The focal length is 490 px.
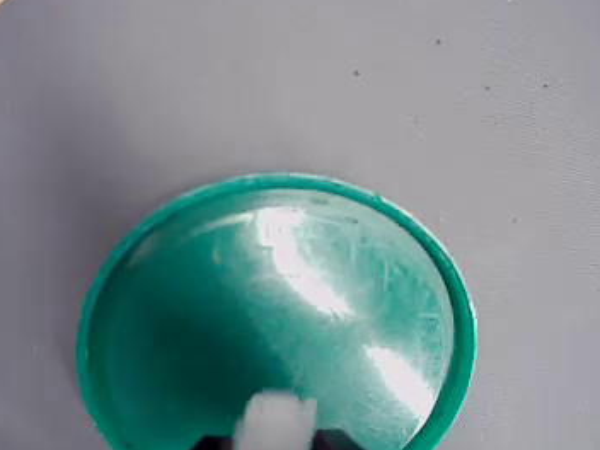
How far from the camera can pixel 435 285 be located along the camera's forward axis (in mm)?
96

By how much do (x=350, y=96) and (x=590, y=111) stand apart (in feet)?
0.236

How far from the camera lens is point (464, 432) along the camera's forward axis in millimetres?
104

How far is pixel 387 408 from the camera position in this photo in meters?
0.098

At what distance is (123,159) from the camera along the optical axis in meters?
0.093

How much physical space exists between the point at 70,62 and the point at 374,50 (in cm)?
6.7

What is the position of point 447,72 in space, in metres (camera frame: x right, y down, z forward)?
(0.033, -0.033, 0.098)

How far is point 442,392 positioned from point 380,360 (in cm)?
1.9

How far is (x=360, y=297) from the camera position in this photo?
9.6 cm

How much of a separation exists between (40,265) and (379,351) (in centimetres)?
7.6

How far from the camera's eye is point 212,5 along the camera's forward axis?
93 mm

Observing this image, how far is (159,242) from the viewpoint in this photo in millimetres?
90

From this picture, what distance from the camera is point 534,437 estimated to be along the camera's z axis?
0.351 ft

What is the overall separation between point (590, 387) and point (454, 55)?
11.4 centimetres

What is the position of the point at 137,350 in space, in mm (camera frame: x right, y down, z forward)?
(-33, 27, 92)

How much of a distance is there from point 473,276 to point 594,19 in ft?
0.297

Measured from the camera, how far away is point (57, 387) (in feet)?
0.311

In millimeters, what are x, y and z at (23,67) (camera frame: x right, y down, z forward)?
(-64, -35, 90)
